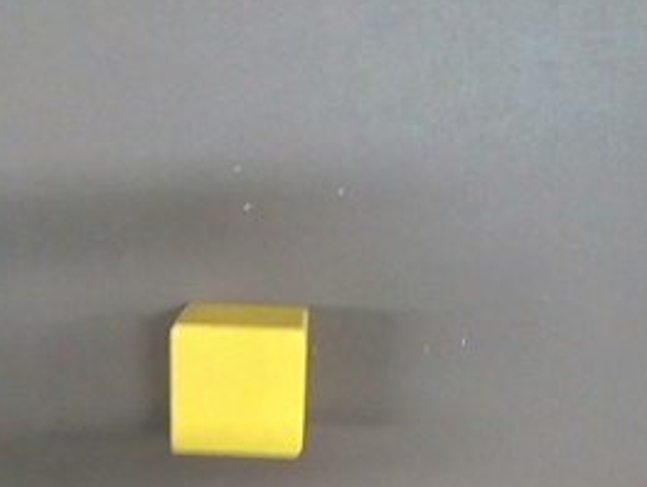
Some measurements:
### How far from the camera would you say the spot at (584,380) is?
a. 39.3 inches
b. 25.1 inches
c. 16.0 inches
c

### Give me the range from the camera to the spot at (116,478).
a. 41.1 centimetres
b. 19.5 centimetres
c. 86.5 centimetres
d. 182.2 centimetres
a

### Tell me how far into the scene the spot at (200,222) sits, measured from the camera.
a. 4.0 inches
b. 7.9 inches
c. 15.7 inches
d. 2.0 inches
c

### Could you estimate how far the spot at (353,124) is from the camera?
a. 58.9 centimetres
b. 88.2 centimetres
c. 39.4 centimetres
c

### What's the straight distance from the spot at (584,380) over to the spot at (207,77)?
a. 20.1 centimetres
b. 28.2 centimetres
a

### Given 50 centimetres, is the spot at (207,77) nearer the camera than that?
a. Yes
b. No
a

